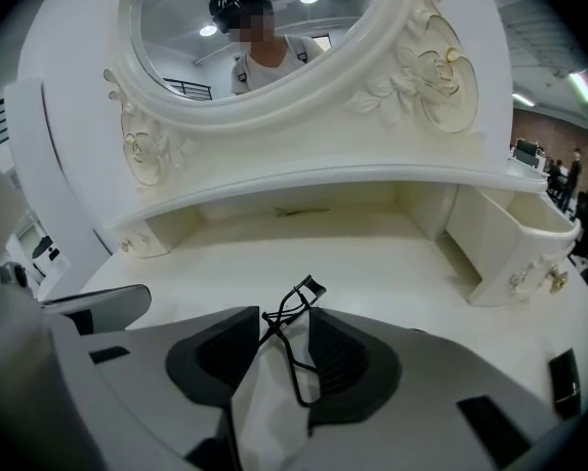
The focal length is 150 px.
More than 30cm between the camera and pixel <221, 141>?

no

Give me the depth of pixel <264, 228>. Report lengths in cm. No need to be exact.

around 23cm

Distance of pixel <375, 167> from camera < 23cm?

yes

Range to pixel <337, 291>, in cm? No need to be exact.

around 13cm

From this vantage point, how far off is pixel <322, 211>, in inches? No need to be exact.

around 9in

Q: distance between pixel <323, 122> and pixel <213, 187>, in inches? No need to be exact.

around 6in

